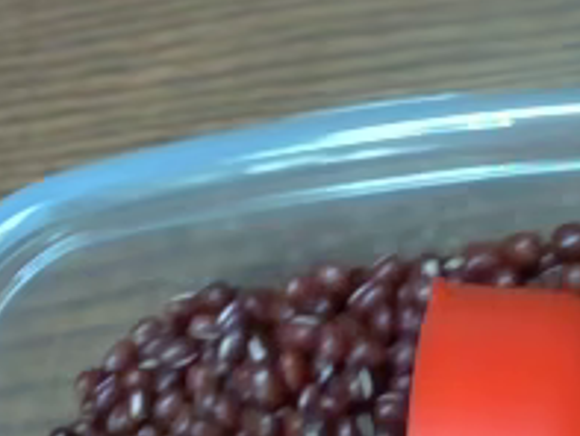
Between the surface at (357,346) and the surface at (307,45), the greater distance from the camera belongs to the surface at (307,45).
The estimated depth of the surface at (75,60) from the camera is 271 millimeters.
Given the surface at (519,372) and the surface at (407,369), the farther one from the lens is the surface at (407,369).
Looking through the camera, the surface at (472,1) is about 229 millimeters away.
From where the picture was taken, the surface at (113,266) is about 174 millimeters away.
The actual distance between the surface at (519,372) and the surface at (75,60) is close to 184 millimeters.
